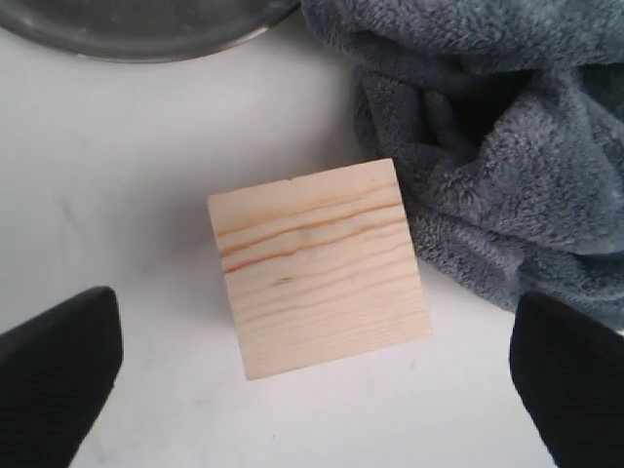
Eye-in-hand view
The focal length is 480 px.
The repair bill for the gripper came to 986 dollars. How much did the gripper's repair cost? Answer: The repair cost 986 dollars.
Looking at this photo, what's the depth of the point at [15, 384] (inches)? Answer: about 3.2 inches
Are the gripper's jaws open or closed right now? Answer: They are open.
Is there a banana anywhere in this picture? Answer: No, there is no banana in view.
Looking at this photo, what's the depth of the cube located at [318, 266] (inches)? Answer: about 7.6 inches
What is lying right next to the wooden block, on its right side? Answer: A bunched-up grey cloth
